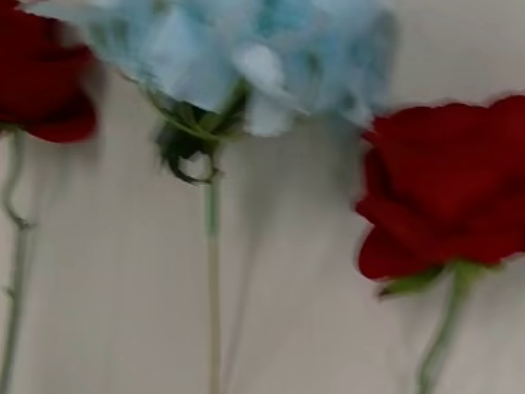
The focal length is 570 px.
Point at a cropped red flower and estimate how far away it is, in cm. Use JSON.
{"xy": [502, 178], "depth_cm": 19.7}
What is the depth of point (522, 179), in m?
0.197
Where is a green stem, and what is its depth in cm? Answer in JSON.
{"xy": [212, 306], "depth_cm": 33.7}
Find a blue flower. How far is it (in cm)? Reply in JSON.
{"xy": [206, 5], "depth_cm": 19.8}
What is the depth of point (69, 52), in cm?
31.7
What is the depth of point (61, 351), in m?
0.414
